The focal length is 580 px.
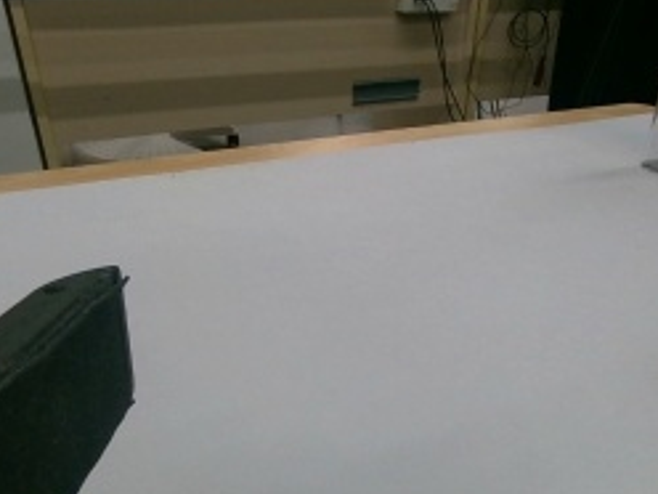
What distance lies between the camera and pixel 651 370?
0.803ft

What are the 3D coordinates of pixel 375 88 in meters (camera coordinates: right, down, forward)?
(0.133, -0.450, 1.643)

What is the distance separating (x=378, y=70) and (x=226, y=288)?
1426mm

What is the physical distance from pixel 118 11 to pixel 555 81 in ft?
3.670

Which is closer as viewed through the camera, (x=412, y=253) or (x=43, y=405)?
(x=43, y=405)

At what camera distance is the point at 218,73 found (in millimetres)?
1460

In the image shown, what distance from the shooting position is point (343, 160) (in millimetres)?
468

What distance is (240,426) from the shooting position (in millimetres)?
216

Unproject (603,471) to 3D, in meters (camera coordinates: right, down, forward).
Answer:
(0.096, 0.078, 0.197)

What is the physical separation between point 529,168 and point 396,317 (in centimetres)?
24.1

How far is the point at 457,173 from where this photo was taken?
1.457 ft

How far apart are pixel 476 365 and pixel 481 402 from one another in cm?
2.3

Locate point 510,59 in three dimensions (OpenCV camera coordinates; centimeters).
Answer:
(55.7, -57.3, 175.7)

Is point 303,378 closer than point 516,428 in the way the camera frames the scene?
No

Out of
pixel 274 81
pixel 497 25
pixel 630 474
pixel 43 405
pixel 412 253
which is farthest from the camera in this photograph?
pixel 497 25

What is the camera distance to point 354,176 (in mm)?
438

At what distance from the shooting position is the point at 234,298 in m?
0.292

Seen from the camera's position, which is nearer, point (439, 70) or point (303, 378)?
point (303, 378)

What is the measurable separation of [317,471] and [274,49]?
1.419m

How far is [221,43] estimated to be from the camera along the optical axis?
1.427 metres

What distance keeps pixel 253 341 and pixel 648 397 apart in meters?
0.168

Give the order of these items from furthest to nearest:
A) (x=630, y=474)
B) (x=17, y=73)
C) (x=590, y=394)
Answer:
(x=17, y=73), (x=590, y=394), (x=630, y=474)

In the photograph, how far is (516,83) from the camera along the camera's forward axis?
1803mm
